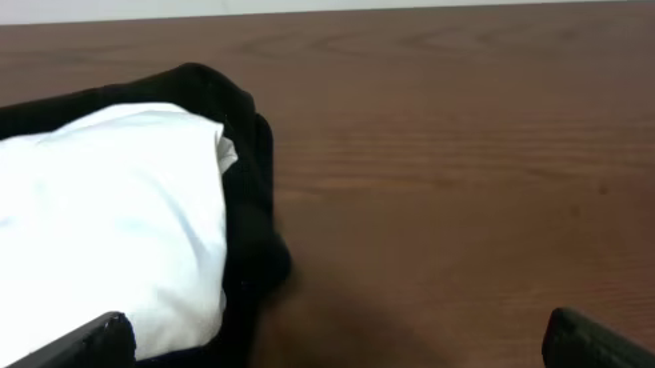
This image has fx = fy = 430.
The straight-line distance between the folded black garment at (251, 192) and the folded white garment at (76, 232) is 4 in.
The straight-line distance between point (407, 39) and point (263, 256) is 16 in.
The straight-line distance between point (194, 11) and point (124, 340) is 22 in.
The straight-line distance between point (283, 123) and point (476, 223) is 7 in.
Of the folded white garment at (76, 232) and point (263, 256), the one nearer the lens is the folded white garment at (76, 232).
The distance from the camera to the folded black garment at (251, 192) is 9 in.
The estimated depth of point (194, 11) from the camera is 22 in.
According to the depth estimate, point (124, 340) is 4 in from the camera.
